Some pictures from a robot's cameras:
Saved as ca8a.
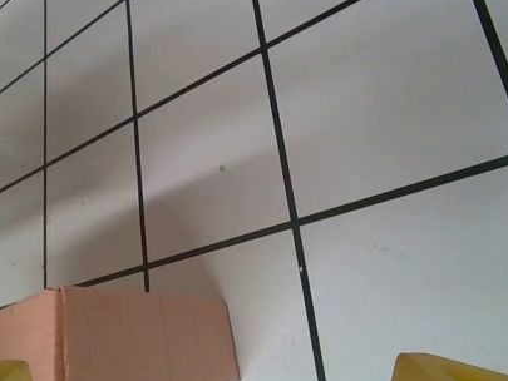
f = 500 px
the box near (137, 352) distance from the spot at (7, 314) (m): 0.053
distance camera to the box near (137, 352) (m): 0.189
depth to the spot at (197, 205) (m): 0.276
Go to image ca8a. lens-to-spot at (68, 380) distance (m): 0.159
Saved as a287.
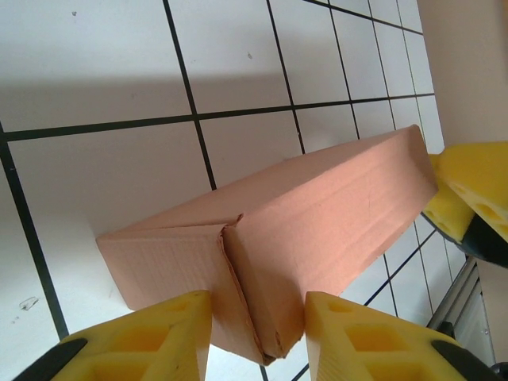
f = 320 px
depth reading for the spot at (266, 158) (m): 0.235
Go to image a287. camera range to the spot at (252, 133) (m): 0.228
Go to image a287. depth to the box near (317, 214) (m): 0.101
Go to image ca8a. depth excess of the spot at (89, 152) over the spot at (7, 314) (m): 0.158
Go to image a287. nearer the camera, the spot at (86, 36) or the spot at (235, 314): spot at (235, 314)
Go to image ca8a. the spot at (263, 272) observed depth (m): 0.243
